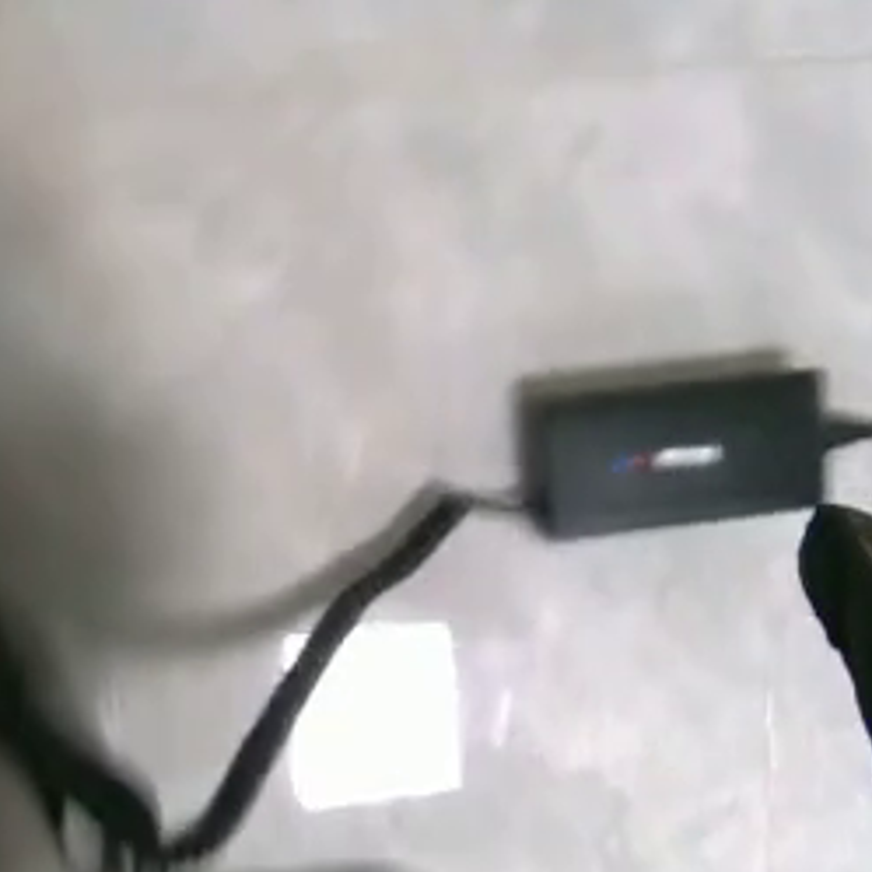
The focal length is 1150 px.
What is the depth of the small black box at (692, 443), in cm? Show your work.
True size ≈ 20.9 cm
Edges: (522, 461), (821, 430)
Size in pixels = √((821 − 522)² + (461 − 430)²) = 301 px
Depth = focal length × true size / size in pixels = 1150 × 20.9 / 301 = 79.9 cm
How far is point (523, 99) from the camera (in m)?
0.774
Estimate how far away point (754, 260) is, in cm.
80.6
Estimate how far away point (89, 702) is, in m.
0.834
